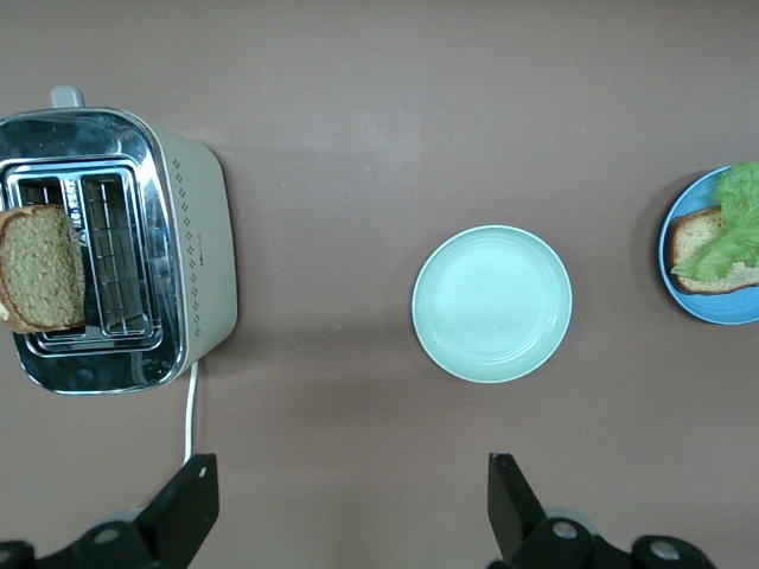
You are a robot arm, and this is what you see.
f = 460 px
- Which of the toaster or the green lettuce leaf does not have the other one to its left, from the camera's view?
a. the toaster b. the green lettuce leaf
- a
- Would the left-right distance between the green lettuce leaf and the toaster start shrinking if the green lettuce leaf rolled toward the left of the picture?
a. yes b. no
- a
